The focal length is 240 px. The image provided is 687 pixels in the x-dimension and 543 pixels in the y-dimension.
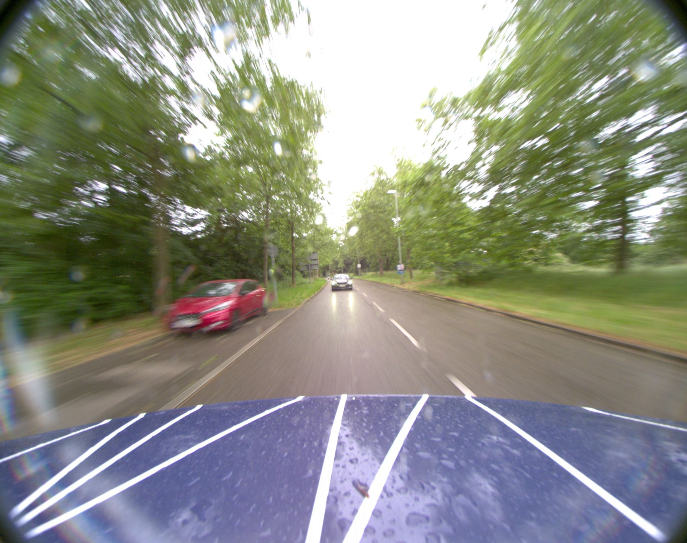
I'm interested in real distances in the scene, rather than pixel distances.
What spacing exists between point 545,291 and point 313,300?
38.1ft

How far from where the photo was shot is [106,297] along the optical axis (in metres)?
9.49

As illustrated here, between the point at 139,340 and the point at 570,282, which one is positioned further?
the point at 570,282

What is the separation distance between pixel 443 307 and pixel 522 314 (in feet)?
9.94

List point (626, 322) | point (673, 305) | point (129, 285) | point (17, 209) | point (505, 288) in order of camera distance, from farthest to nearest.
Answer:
point (505, 288), point (129, 285), point (17, 209), point (673, 305), point (626, 322)

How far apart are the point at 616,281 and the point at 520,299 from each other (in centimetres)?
253

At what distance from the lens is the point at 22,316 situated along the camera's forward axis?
6668mm

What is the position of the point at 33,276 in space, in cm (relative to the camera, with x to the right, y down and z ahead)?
(-1061, 10, 822)

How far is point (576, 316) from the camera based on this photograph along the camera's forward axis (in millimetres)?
6225

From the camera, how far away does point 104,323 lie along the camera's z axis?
31.5 ft

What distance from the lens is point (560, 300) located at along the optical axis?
8277 mm

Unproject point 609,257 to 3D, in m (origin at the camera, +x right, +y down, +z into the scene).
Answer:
(14.67, -0.95, 13.35)

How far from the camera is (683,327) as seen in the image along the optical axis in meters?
4.79

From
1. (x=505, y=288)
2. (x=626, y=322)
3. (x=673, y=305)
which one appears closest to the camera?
(x=626, y=322)

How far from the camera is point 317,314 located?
9.94 m

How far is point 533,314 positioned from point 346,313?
6108mm

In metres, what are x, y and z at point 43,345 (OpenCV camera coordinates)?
(-8.49, 1.99, 6.79)

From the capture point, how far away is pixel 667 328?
4878 mm

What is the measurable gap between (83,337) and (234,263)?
1716 cm

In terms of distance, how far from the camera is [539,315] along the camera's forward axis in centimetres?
642

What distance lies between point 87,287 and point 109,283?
0.87 m

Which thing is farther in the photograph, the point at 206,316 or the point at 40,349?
the point at 40,349
